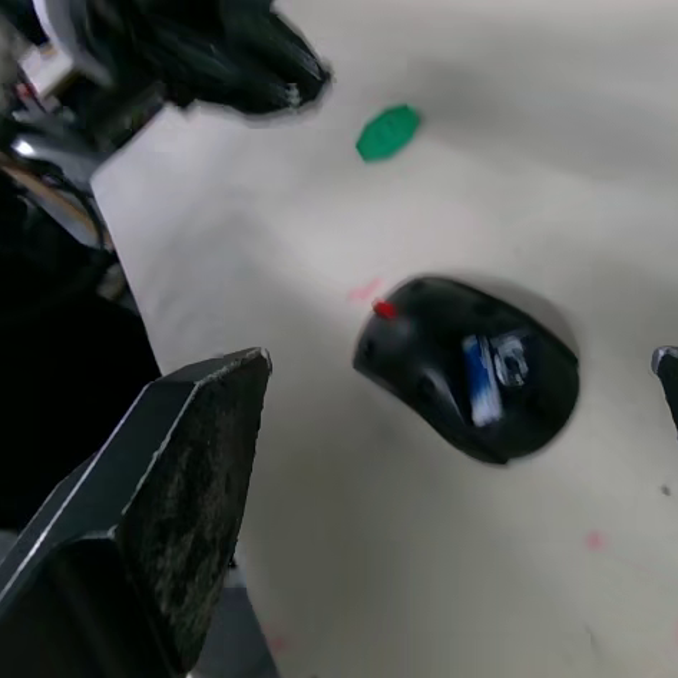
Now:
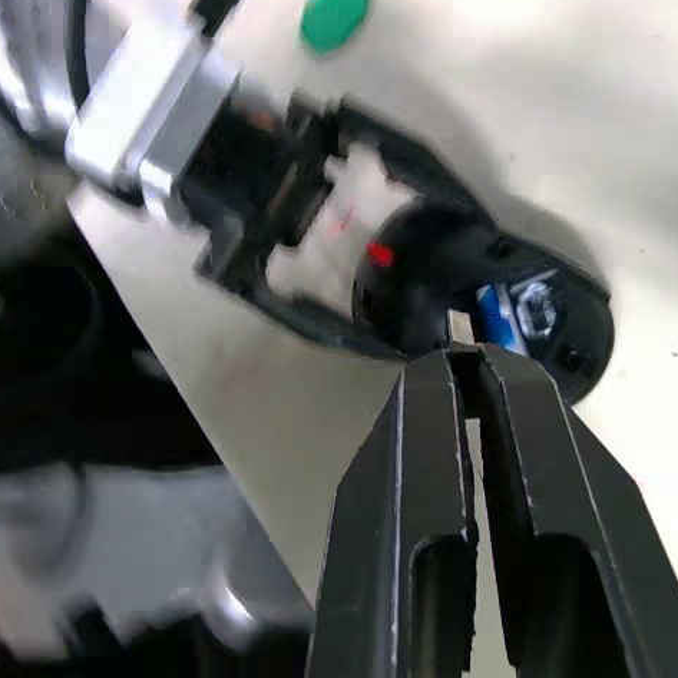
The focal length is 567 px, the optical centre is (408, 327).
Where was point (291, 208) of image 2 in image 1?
moved
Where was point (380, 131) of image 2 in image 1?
moved
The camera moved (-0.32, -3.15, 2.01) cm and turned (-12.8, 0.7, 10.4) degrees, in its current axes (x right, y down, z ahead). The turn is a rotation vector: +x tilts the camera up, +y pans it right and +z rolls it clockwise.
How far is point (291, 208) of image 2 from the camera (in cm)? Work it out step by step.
Same point in image 1: it moved, so can't triangulate
Estimated depth ≈ 20.6 cm
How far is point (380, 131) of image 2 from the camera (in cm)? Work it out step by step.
Same point in image 1: it moved, so can't triangulate
Estimated depth ≈ 20.0 cm
